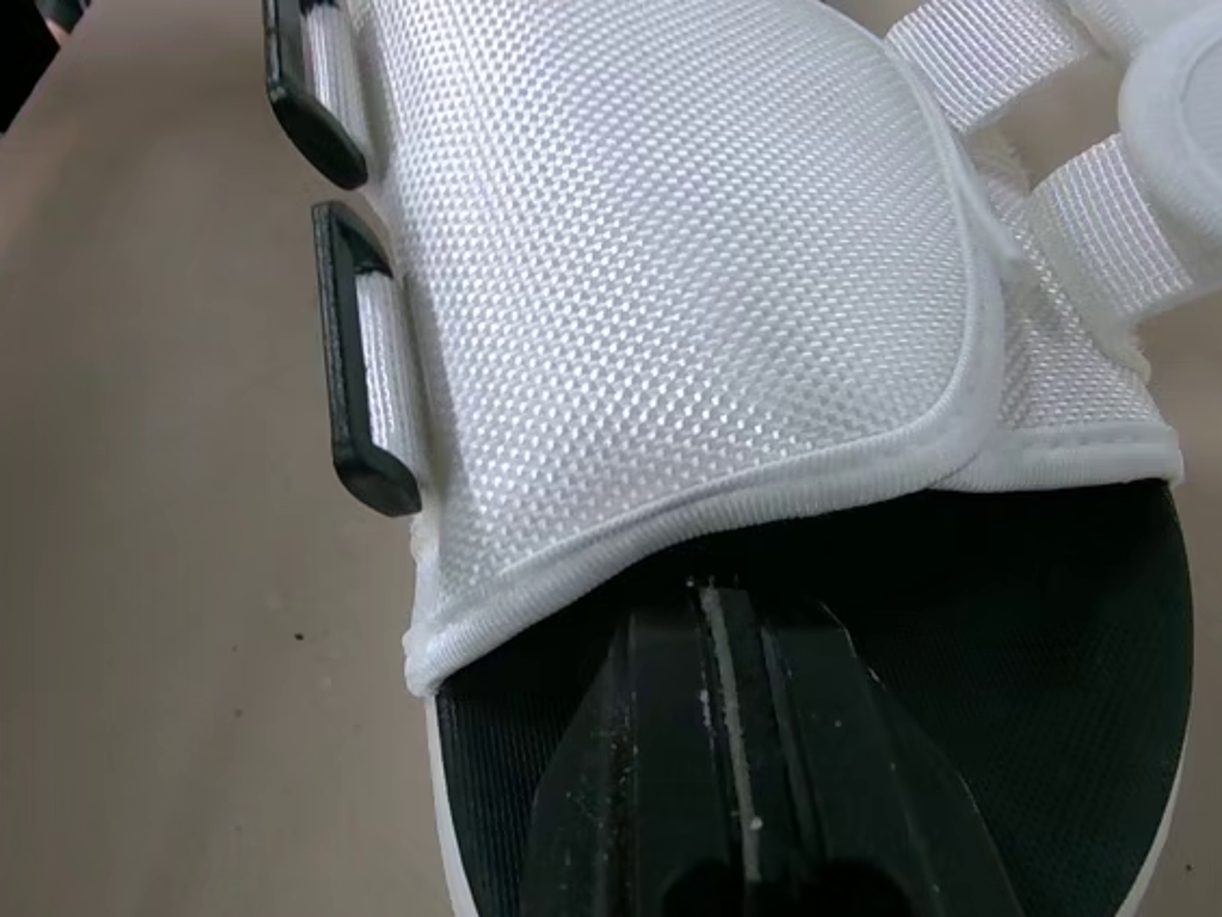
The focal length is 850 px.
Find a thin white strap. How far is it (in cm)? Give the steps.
Location: (1125, 264)
Opposite edges: (1067, 162), (1174, 306)
Size in the image = √((1174 - 1067)² + (306 - 162)²) = 179 px
Actual size ≈ 2.3 cm
Distance from the camera = focal length · actual size / size in the image = 850 · 2.3 / 179 = 10.9 cm
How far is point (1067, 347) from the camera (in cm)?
10.4
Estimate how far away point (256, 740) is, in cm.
12.9
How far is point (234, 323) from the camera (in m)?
0.18
